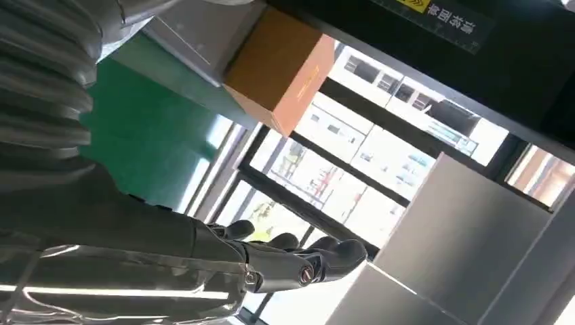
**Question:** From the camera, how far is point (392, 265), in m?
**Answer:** ~2.60m

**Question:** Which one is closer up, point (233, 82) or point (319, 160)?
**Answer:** Point (233, 82)

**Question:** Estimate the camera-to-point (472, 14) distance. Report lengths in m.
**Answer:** ~0.37m

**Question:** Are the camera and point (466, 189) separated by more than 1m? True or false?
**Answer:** True

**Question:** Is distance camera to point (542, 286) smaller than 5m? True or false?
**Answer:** True

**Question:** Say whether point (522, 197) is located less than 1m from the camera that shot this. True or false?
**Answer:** False

